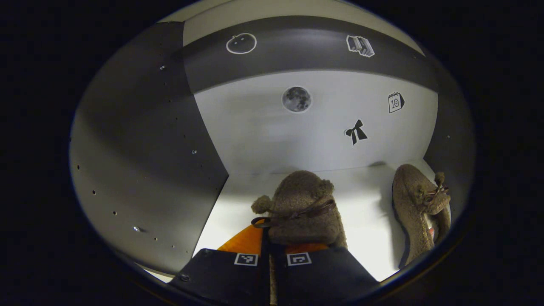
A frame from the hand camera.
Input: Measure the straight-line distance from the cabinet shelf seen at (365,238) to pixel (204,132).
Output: Roughly 0.317 metres in a straight line.
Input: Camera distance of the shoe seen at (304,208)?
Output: The camera is 0.114 metres from the shoe seen at (304,208).
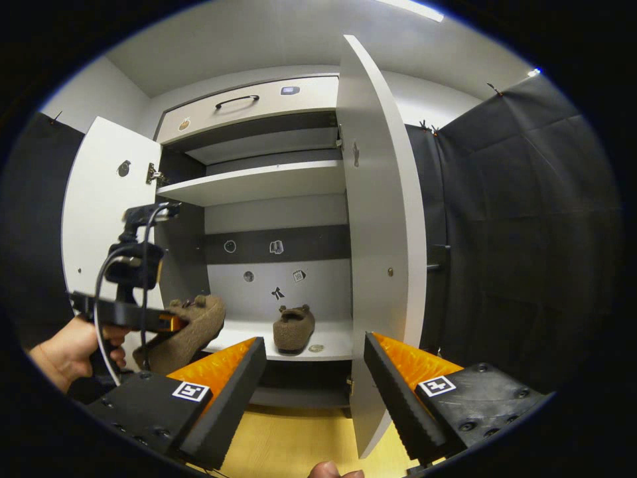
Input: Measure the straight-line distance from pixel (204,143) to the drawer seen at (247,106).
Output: Roughly 0.174 metres in a straight line.
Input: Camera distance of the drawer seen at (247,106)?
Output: The camera is 0.398 metres from the drawer seen at (247,106).
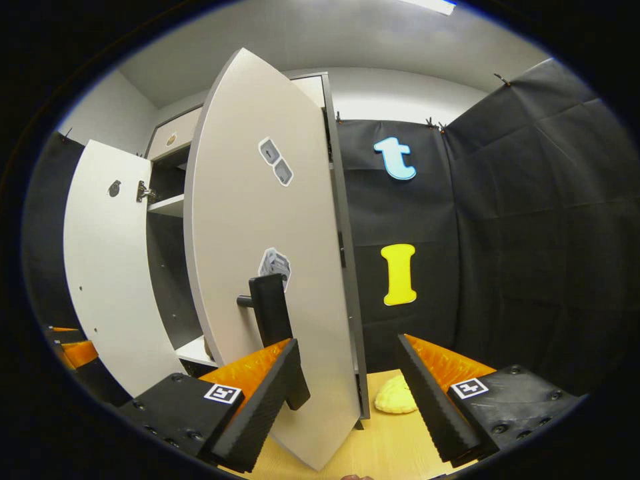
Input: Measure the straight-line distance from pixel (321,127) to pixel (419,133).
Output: Roughly 0.988 metres in a straight line.
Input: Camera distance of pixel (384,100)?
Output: The camera is 1.076 metres from pixel (384,100).
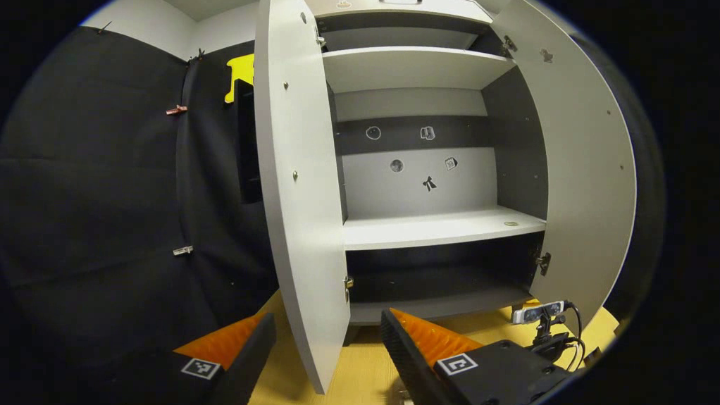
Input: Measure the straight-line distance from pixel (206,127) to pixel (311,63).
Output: Roughly 0.792 metres in a straight line.
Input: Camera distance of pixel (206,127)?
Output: The camera is 0.778 metres from pixel (206,127).
